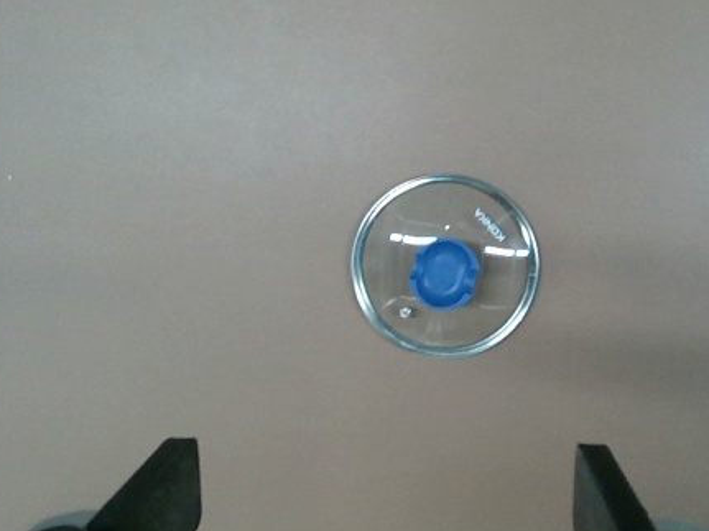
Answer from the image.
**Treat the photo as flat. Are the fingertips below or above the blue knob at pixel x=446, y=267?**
Below

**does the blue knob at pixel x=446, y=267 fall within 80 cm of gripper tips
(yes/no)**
Yes

